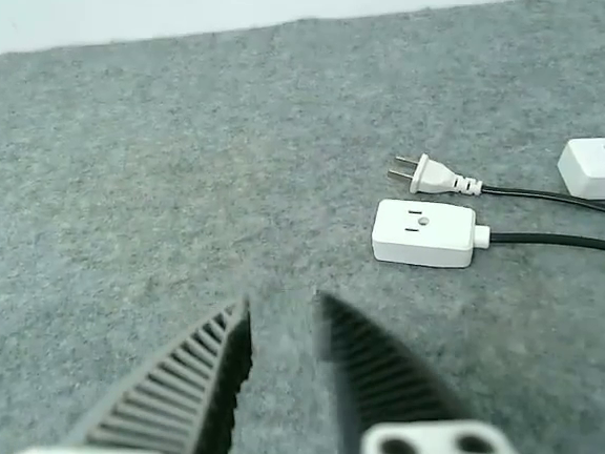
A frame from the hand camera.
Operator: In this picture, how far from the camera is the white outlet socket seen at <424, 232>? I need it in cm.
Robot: 24.4 cm
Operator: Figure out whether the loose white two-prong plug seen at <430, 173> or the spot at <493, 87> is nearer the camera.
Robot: the loose white two-prong plug seen at <430, 173>
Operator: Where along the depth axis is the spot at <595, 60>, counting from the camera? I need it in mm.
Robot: 335 mm
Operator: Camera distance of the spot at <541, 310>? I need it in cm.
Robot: 22.7 cm
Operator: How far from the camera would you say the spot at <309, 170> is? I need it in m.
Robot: 0.314 m
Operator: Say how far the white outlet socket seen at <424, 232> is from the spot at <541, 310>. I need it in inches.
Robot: 2.5 in
